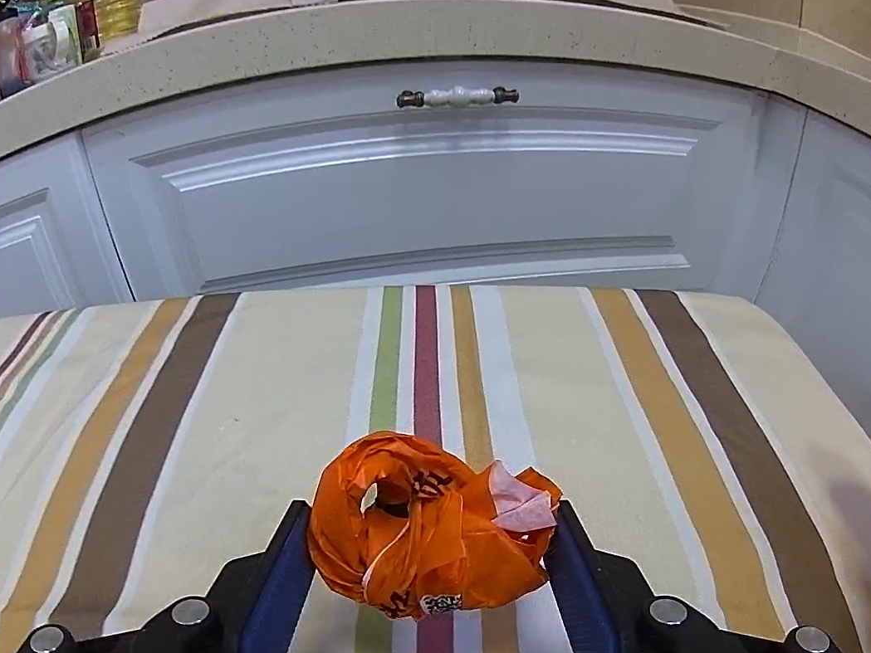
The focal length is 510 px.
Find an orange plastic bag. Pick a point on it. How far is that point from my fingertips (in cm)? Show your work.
Where the fingertips would meet: at (432, 521), depth ≈ 13.1 cm
Orange plastic bag: at (447, 538), depth ≈ 10.0 cm
Forward = object depth - fingertip depth = 10.0 - 13.1 = -3.1 cm
Right of the fingertips ≈ 0.3 cm
Down from the fingertips ≈ -0.4 cm
Straight-line distance = √(forward² + right² + down²) = √((-3.1)² + 0.3² + (-0.4)²) = 3.1 cm
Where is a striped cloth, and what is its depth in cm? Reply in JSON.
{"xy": [78, 470], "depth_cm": 20.7}
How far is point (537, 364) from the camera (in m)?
0.256
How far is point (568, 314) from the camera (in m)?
0.289
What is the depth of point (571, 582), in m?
0.092
